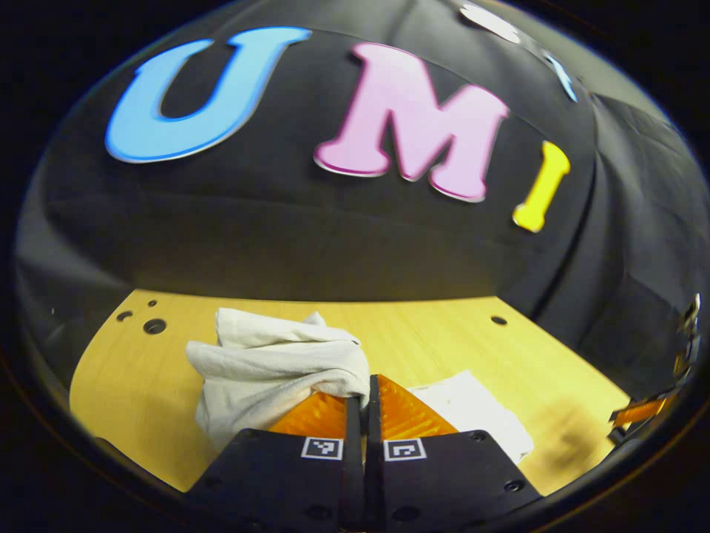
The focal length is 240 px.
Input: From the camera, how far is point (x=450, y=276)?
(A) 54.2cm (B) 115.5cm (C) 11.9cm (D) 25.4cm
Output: A
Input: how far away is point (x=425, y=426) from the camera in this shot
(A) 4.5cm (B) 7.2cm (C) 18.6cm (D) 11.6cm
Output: B
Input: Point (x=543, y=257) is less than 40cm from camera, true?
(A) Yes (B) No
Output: B
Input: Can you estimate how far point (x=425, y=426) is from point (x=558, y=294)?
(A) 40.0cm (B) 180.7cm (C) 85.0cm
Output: C
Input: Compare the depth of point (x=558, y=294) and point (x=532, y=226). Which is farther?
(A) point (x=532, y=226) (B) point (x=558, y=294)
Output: B
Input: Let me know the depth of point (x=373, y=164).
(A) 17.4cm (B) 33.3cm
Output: B
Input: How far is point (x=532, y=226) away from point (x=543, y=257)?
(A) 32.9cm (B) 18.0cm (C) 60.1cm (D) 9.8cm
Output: B
